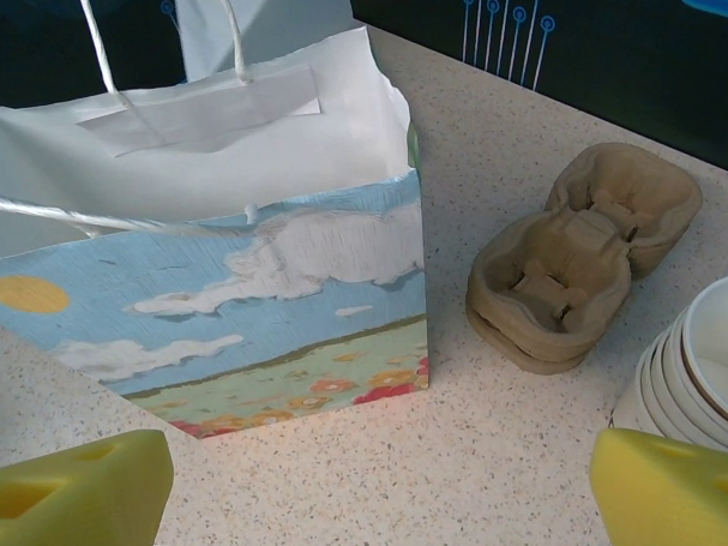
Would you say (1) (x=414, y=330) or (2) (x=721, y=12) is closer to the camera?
(1) (x=414, y=330)

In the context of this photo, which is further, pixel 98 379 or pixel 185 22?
pixel 185 22

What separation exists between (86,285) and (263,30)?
0.298 meters

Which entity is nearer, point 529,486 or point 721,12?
point 529,486

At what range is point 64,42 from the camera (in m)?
0.590

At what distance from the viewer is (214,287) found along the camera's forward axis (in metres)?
0.225

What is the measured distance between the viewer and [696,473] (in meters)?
0.069

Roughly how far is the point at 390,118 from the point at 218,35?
238mm

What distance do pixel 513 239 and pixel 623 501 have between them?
0.303 metres

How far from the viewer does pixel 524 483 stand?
1.178ft

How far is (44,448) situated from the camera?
428 millimetres

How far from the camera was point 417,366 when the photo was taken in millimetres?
360

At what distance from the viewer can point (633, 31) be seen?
0.466m

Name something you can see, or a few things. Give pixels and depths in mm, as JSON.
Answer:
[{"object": "paper bag", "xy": [251, 310], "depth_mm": 246}]

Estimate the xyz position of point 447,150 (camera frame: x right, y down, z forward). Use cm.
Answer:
(10.0, -14.5, 55.8)

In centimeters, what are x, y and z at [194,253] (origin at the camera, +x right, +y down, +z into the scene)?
(-7.3, -0.8, 20.3)

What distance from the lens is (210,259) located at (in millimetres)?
207

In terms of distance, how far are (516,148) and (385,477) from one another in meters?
0.389
